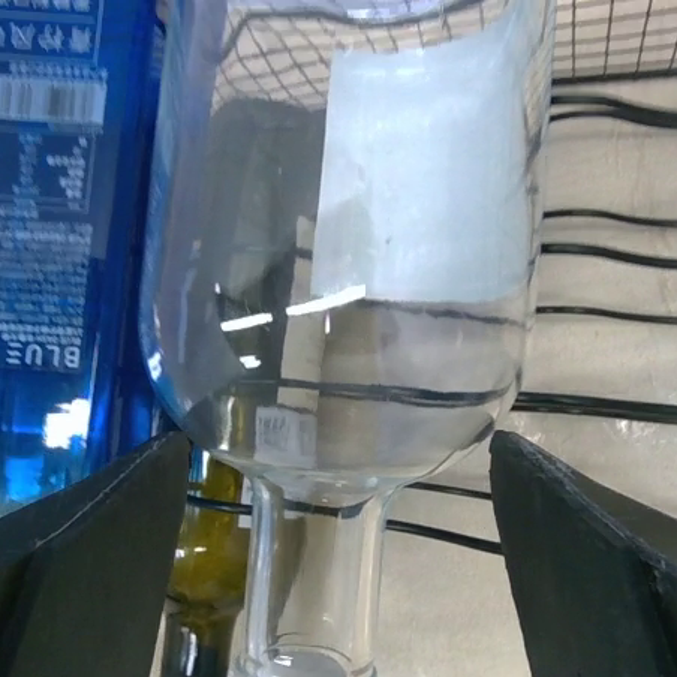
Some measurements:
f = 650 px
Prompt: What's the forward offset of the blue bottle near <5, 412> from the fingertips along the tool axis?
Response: Around 0.9 in.

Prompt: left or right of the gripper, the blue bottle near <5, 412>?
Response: Left.

